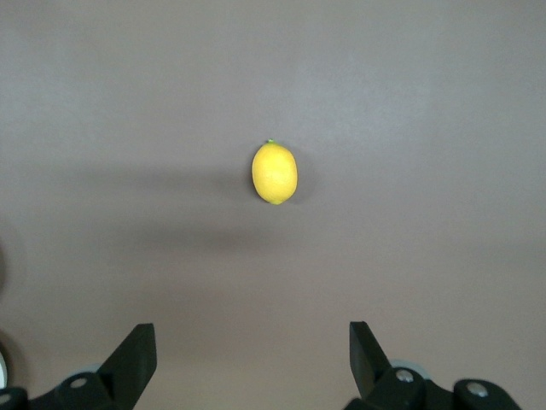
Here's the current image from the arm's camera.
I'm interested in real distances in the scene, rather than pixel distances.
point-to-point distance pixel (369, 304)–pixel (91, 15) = 61.7 cm.
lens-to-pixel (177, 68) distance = 48.7 cm.
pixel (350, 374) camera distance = 57.4 cm.
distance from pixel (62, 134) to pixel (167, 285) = 29.0 cm.
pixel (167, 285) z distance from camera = 55.1 cm.
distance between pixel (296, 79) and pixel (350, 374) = 49.9 cm.
